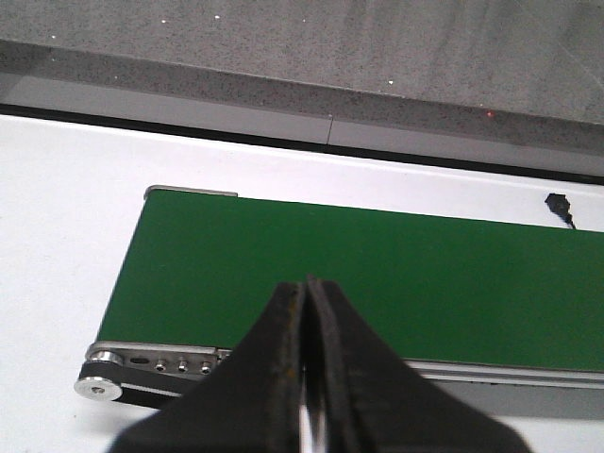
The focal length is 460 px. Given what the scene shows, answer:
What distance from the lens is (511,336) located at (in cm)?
35.1

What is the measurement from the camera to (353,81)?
1.861ft

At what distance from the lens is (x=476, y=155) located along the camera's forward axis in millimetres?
618

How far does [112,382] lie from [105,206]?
242 millimetres

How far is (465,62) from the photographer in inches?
26.29

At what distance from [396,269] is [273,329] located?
30.9cm

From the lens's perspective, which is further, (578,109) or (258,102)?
(578,109)

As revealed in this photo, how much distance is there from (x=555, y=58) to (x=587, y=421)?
56.3 centimetres

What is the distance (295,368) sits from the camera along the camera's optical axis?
0.083 metres

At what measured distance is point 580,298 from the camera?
39.1 centimetres

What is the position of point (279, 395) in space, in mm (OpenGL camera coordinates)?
(-3, -26, -64)

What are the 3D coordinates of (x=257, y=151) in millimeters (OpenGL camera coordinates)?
(-58, 71, -593)

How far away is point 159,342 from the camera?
0.305m

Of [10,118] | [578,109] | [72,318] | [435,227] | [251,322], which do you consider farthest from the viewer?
[578,109]

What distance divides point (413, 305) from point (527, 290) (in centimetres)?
10.4

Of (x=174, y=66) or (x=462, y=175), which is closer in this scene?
(x=174, y=66)

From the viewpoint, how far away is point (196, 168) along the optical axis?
551 millimetres

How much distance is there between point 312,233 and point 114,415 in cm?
20.2

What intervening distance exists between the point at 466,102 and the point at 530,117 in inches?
3.19

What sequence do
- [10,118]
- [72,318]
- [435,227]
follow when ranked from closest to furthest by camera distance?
[72,318]
[435,227]
[10,118]

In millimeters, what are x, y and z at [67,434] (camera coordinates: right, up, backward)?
(-162, -157, -323)

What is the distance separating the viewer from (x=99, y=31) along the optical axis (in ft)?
1.837

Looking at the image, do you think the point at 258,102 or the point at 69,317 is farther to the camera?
the point at 258,102
